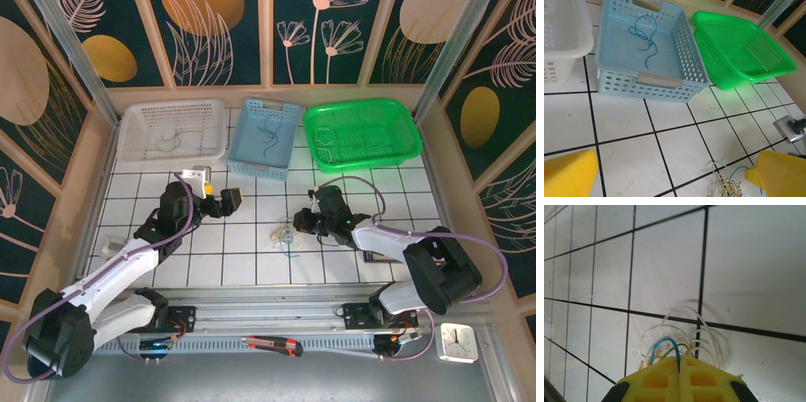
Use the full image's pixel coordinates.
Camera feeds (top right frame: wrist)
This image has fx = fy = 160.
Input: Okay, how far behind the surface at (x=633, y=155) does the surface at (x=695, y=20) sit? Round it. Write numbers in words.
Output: seven inches
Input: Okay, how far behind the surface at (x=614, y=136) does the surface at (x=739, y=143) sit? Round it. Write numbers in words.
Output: four inches
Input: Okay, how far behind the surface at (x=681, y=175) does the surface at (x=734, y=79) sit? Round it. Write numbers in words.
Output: five inches
